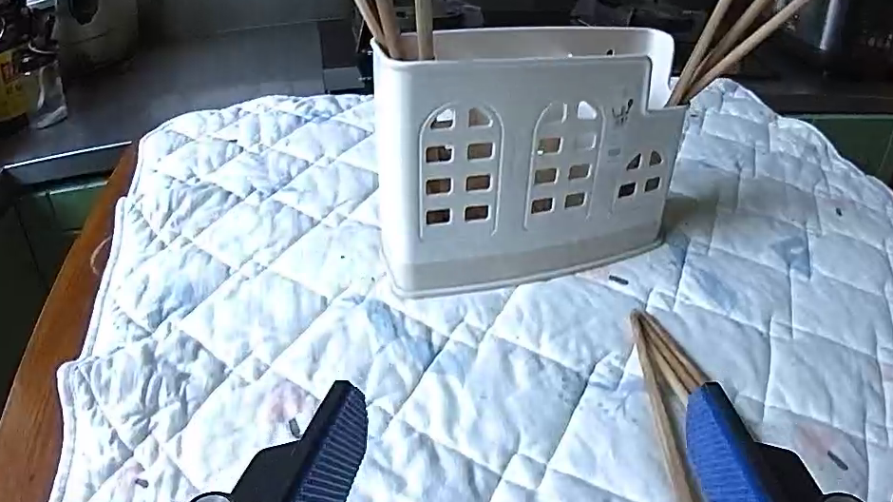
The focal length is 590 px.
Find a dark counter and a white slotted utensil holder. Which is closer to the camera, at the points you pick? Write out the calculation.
Dark counter: at (73, 122), depth ≈ 60.0 cm
White slotted utensil holder: at (529, 160), depth ≈ 32.1 cm
Comparison: 32.1 < 60.0
Closer to the camera: white slotted utensil holder
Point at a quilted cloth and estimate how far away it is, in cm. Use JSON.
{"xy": [330, 245], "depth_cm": 38.2}
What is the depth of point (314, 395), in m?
0.28
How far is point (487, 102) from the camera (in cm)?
29.1
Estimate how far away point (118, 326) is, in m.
0.29
